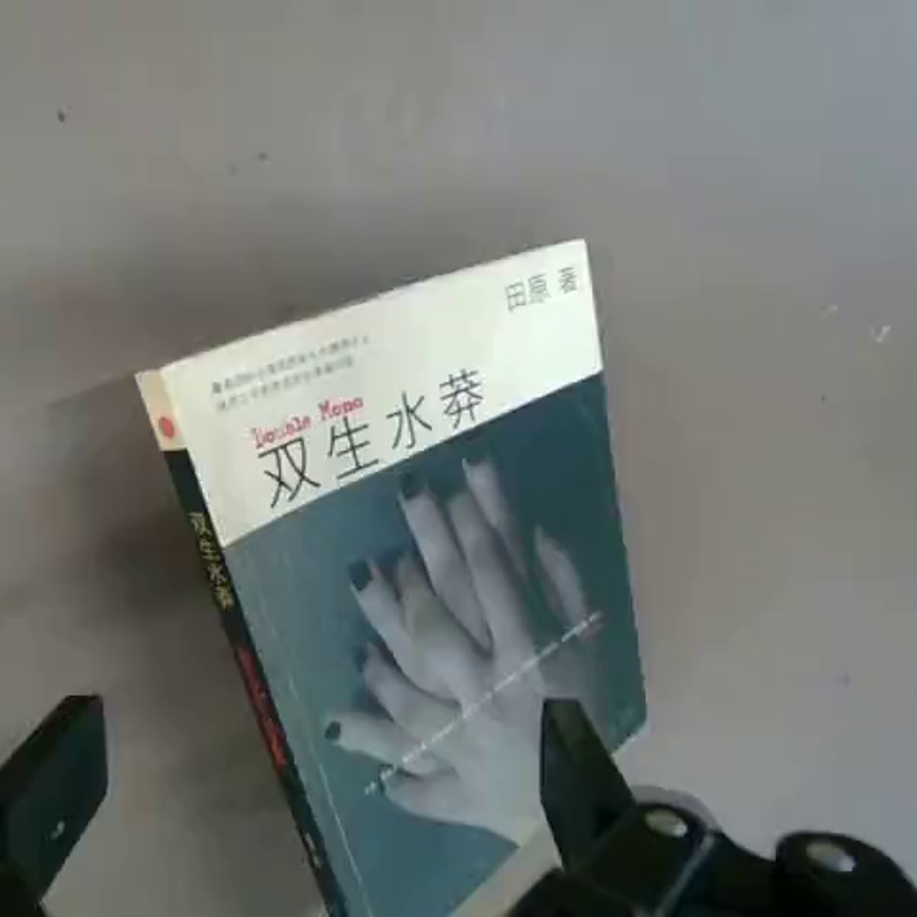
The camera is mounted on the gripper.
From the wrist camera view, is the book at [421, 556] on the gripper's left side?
No
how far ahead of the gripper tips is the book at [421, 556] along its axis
8.8 cm
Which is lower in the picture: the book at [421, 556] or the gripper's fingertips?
The gripper's fingertips
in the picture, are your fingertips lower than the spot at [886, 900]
No
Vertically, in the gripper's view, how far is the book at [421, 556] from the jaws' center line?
1.1 cm up
